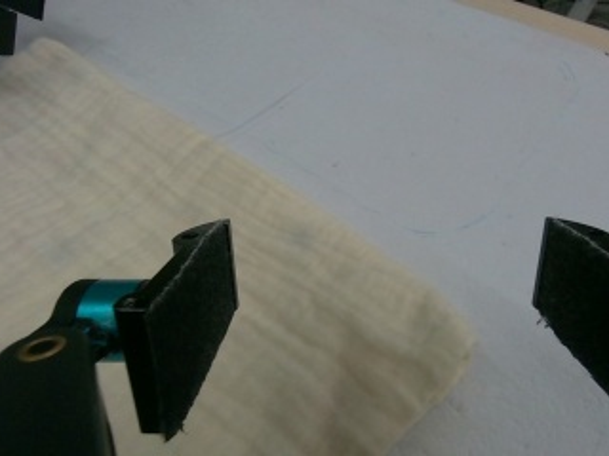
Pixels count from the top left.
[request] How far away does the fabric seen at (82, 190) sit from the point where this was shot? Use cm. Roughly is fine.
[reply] Somewhere near 21 centimetres.
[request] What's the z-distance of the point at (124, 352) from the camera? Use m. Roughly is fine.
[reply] About 0.07 metres.
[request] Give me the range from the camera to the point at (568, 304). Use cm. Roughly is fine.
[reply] Roughly 9 centimetres.
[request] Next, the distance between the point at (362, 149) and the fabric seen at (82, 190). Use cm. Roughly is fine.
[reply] The distance is about 14 centimetres.
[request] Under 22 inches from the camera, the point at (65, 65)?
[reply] Yes
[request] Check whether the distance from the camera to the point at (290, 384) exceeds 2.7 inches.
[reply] Yes
